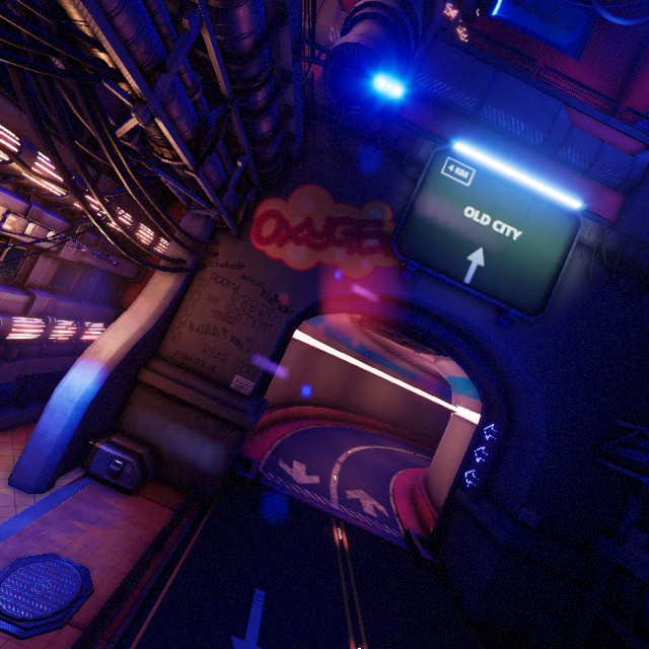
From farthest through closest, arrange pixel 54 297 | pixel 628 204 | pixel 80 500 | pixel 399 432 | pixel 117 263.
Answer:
pixel 399 432 > pixel 628 204 > pixel 54 297 > pixel 80 500 > pixel 117 263

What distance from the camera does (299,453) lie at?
81.6ft

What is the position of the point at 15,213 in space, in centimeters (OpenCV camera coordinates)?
(-836, -300, 878)

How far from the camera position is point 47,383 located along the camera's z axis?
1397cm

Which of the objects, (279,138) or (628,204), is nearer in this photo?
(279,138)

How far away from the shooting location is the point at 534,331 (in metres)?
15.2

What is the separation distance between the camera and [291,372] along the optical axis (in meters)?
29.9

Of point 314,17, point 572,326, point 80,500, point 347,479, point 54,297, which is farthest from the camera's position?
point 347,479

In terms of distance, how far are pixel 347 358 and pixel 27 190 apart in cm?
3586

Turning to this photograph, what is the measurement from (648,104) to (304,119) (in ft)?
88.6

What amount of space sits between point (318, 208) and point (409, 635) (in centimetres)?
1725

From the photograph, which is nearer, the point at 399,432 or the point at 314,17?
the point at 314,17

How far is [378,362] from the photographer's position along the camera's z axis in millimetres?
46500

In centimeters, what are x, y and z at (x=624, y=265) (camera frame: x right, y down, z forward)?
(1443, -286, 1562)

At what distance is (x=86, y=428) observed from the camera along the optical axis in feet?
37.7

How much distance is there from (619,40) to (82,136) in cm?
4147

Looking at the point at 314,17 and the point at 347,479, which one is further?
the point at 347,479

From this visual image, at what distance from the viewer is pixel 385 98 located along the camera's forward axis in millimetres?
11961

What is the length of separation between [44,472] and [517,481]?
19.0 m

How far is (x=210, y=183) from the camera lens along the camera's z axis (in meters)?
10.5

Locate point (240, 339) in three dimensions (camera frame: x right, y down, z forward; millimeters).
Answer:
(-3730, 656, 14469)

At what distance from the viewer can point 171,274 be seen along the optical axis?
41.9 feet

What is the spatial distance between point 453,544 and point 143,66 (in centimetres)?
2228
